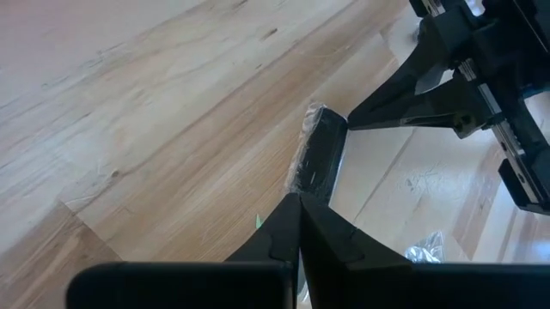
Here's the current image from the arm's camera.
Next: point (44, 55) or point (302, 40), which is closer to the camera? Point (44, 55).
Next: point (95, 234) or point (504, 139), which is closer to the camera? Point (95, 234).
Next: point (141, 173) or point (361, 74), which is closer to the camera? Point (141, 173).
